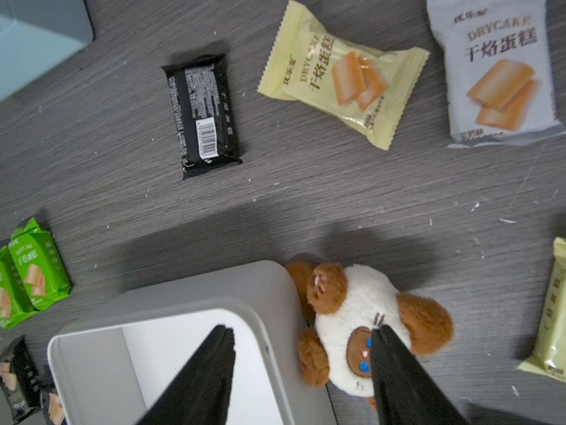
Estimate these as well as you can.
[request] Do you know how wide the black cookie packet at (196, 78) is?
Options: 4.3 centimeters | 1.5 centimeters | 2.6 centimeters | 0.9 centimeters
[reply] 4.3 centimeters
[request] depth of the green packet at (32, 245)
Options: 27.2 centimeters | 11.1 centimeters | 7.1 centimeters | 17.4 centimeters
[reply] 27.2 centimeters
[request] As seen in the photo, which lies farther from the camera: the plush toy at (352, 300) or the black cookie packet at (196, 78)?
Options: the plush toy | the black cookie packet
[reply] the black cookie packet
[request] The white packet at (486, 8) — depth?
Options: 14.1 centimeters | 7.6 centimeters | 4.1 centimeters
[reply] 14.1 centimeters
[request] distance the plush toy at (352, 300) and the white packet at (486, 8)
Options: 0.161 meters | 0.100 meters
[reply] 0.161 meters
